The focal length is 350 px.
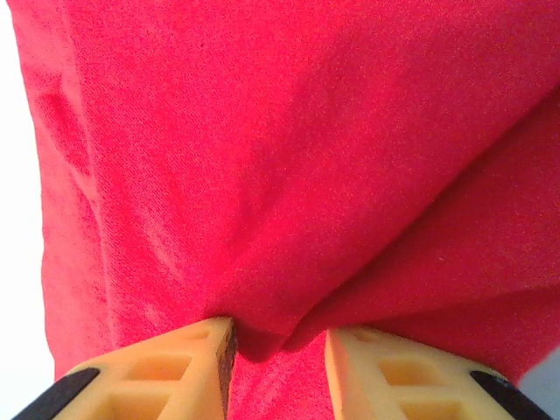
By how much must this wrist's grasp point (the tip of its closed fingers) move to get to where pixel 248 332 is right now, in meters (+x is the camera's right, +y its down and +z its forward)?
(-0.009, 0.000, 0.001)

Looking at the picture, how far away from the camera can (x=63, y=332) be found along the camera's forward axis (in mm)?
183

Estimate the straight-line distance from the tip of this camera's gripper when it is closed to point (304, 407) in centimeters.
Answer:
3.0

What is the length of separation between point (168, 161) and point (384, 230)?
0.241 ft

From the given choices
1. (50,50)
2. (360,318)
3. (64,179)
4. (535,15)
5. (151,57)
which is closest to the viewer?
(535,15)

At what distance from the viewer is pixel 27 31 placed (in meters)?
0.14

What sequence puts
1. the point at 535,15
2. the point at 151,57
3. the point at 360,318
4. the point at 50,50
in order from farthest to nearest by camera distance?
the point at 50,50
the point at 151,57
the point at 360,318
the point at 535,15

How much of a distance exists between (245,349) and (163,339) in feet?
0.09

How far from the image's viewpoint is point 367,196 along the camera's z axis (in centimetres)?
7.7

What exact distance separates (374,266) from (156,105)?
8.5 cm

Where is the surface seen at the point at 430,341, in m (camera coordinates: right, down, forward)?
(0.035, 0.031, 0.079)

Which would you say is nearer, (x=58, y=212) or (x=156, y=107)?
(x=156, y=107)

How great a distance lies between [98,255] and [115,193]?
0.04 meters

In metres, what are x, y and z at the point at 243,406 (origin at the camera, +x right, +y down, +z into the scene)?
(-0.012, 0.067, 0.117)

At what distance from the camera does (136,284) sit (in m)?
0.13

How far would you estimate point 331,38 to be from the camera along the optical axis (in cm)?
7.8

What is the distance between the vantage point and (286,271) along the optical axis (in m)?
0.09

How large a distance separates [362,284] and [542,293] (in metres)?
0.04

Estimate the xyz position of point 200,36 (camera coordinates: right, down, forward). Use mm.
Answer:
(-22, -50, 98)

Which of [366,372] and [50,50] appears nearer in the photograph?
[366,372]

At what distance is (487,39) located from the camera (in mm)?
65

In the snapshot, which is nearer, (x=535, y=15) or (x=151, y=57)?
(x=535, y=15)

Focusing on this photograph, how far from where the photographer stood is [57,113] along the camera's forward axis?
14.5cm

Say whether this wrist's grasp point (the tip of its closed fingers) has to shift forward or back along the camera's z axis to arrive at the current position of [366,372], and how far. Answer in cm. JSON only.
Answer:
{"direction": "back", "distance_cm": 3.0}

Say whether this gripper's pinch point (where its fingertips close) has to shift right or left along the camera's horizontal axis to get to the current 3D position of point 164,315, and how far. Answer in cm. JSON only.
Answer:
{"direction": "left", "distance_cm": 4.3}

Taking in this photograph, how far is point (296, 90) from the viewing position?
8.5 cm

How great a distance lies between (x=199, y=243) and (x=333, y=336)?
2.06 inches
